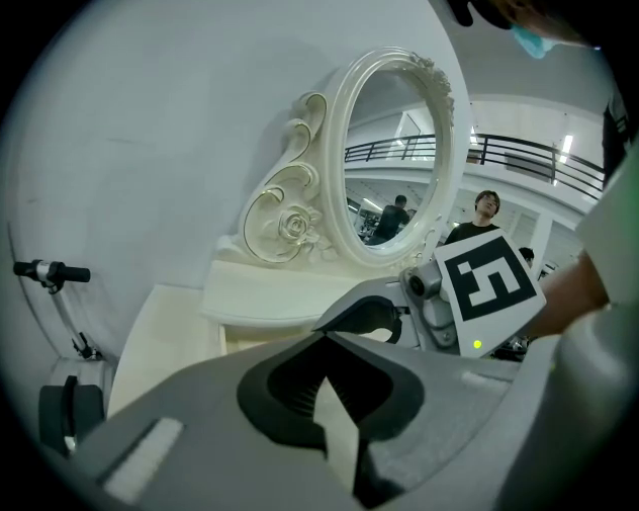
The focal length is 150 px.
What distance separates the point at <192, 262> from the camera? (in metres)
0.246
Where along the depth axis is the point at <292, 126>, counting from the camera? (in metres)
0.195
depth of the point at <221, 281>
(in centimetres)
19.3
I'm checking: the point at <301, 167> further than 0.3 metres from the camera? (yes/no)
no
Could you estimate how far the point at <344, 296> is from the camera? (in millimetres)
161
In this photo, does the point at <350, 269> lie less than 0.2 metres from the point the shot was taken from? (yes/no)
no
